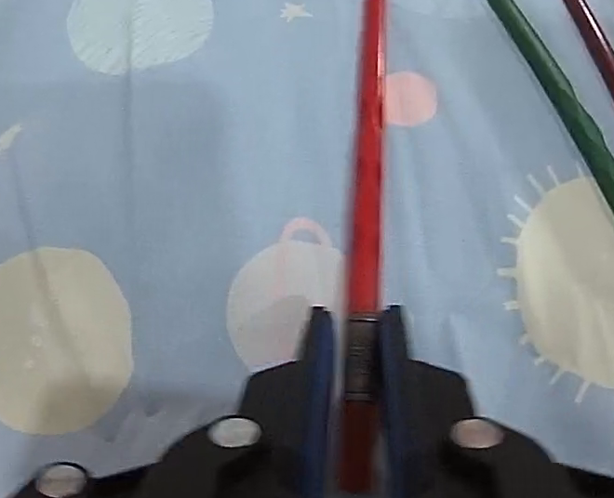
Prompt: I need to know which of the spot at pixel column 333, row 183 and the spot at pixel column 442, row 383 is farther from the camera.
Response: The spot at pixel column 333, row 183.

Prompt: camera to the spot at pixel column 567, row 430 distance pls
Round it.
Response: 12 cm.

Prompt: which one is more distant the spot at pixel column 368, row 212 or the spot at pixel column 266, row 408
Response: The spot at pixel column 368, row 212.

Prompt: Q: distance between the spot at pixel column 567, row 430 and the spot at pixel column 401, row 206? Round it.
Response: 7 cm.

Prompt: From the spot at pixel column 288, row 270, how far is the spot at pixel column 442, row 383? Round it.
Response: 5 cm.

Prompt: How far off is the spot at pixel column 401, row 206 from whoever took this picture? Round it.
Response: 14 cm.

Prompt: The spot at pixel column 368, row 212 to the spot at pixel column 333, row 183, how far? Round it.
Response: 1 cm.

